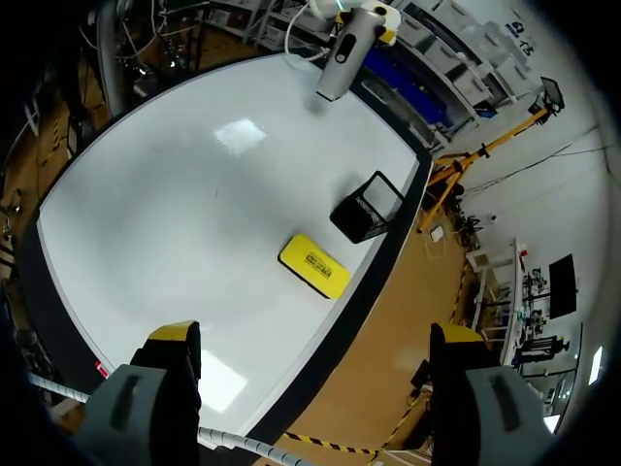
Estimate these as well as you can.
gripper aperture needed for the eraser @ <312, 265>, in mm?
about 54 mm

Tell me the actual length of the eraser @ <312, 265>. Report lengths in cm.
about 11.2 cm

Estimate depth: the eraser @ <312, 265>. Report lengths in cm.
about 29.8 cm

